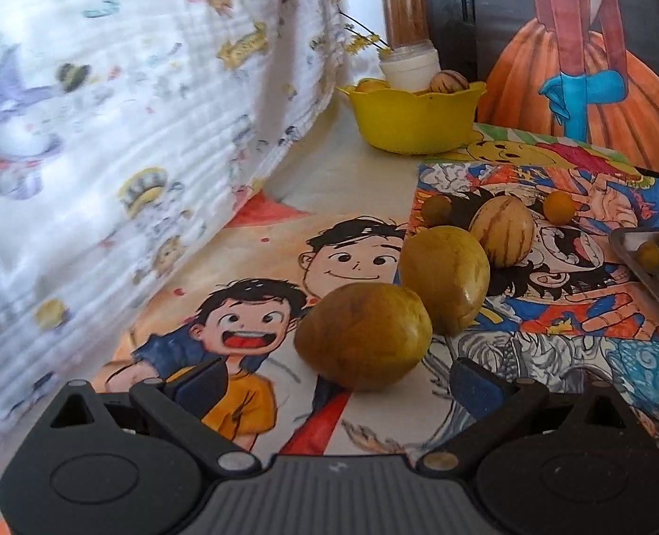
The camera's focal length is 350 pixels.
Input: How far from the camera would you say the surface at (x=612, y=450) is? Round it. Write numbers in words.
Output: five centimetres
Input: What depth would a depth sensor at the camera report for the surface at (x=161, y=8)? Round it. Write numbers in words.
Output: fourteen centimetres
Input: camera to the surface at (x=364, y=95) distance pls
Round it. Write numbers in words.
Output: forty-one centimetres
